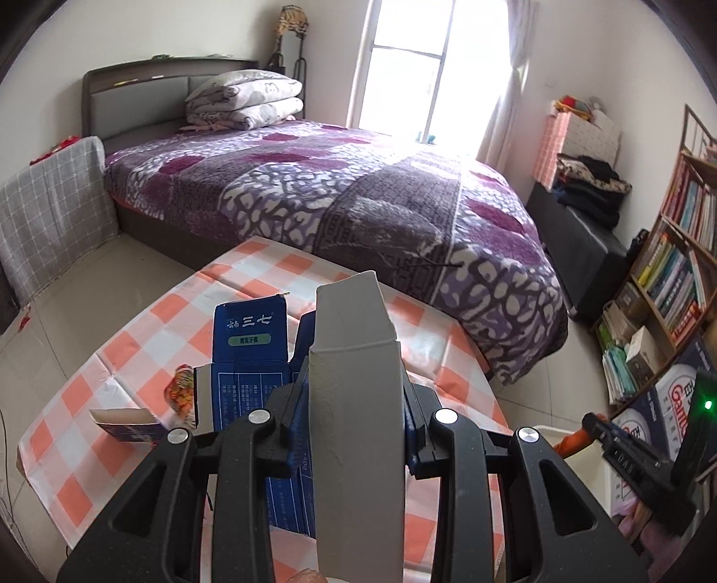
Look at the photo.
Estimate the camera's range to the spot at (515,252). 0.529m.
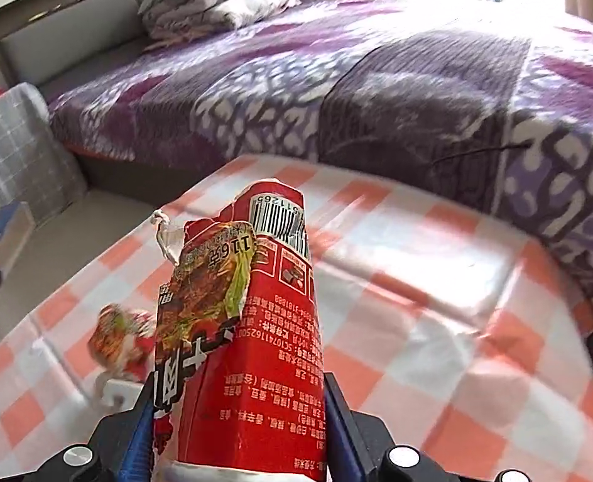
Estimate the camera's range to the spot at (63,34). 1.348m.
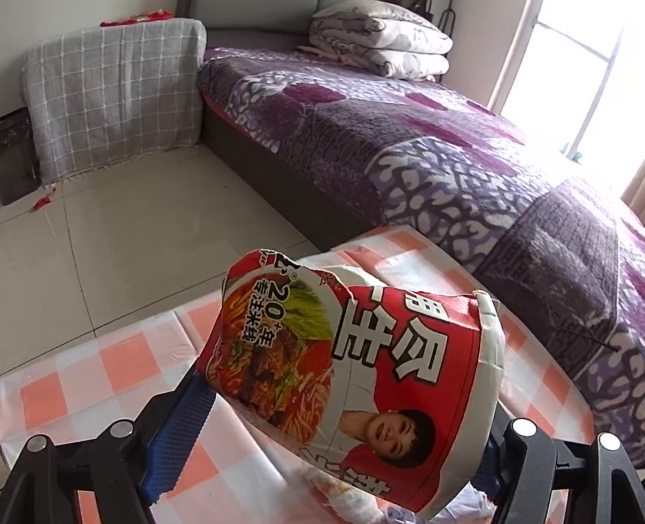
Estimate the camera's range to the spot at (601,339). 0.376m.
